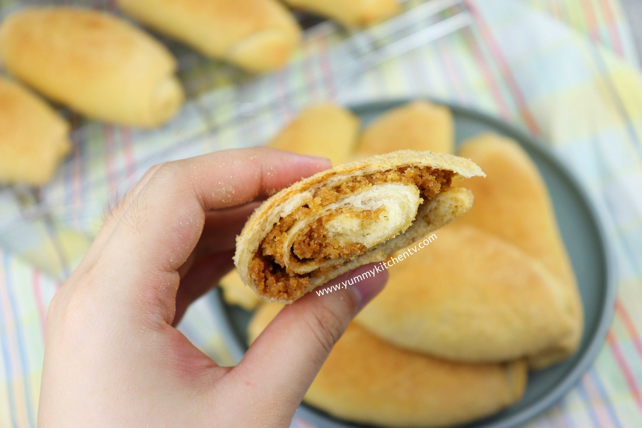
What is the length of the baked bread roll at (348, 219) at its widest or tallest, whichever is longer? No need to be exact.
I'd put the baked bread roll at (348, 219) at 0.08 m.

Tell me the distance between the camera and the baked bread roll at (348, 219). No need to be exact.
Estimated at 0.16 m.

